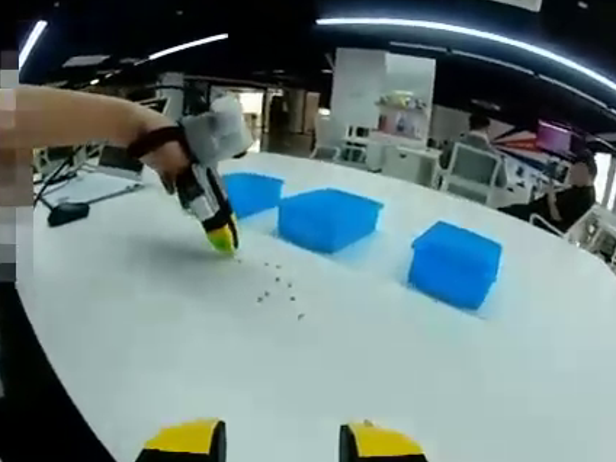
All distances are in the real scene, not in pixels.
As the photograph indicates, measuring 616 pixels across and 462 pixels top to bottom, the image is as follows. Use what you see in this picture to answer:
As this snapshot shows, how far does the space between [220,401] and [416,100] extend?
427.6 cm

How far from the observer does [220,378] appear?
214 mm

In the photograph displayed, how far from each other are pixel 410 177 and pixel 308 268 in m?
3.023

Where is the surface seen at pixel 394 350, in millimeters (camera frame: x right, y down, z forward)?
(84, 111, 268)

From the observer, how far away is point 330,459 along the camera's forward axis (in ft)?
0.521

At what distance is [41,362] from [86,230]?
13.46 inches

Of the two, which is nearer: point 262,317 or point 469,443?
point 469,443

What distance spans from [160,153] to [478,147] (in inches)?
105.50

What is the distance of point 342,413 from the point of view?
0.196m

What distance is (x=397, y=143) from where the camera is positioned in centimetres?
388.2

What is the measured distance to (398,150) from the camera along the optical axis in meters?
3.120

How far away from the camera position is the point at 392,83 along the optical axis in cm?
380.7

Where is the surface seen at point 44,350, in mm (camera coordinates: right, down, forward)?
(-250, 103, 193)

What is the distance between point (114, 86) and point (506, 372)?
5934 mm

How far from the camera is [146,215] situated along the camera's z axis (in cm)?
53.5

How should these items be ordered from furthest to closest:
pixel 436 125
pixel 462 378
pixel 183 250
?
pixel 436 125
pixel 183 250
pixel 462 378

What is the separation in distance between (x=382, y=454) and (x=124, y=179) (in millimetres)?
899

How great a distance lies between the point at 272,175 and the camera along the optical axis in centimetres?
93.8

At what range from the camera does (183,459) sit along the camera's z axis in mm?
63

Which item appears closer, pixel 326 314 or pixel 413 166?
pixel 326 314

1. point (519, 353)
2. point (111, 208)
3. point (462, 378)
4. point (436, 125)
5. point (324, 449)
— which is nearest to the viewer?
point (324, 449)

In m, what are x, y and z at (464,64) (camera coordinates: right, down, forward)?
(2.521, -2.766, 3.950)

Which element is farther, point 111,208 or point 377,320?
point 111,208
